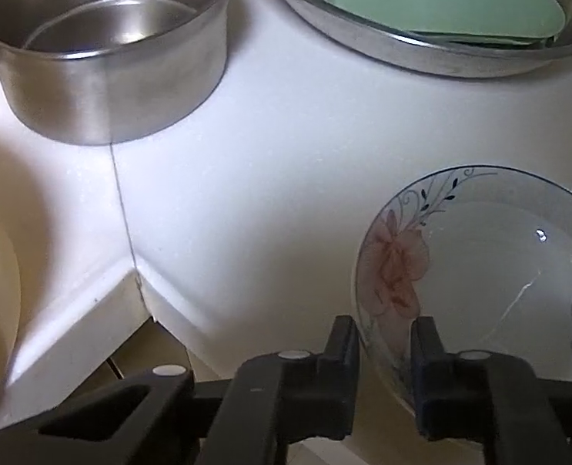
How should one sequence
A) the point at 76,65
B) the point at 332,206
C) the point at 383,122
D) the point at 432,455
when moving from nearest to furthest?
the point at 432,455
the point at 76,65
the point at 332,206
the point at 383,122

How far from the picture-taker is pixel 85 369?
0.198 metres

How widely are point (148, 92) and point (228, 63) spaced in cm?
5.7

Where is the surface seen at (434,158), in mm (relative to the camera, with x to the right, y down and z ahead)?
(60, -30, 226)

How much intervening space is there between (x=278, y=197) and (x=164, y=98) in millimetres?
58

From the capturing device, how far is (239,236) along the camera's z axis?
20.0cm

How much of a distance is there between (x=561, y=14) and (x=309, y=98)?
15.3 centimetres

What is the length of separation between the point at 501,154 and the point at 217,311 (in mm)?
135

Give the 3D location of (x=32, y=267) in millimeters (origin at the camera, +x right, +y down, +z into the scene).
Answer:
(-89, 13, 188)

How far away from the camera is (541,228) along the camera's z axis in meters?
0.185

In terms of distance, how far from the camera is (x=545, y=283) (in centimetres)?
18.0

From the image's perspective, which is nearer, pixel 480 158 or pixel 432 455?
pixel 432 455

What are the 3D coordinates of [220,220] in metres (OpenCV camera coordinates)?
(-0.023, -0.004, 0.203)

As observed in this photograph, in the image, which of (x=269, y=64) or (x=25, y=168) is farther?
(x=269, y=64)

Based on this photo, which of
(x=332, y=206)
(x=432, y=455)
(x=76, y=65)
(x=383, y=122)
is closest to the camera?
(x=432, y=455)

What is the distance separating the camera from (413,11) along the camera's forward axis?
27.1cm

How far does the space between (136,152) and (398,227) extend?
0.348ft

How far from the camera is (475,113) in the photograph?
0.794ft

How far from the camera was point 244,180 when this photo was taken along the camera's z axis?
214mm

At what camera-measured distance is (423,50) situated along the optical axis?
0.229m

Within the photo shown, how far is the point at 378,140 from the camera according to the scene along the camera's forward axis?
9.01 inches

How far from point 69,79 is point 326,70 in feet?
0.379

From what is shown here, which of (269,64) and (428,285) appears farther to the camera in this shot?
(269,64)
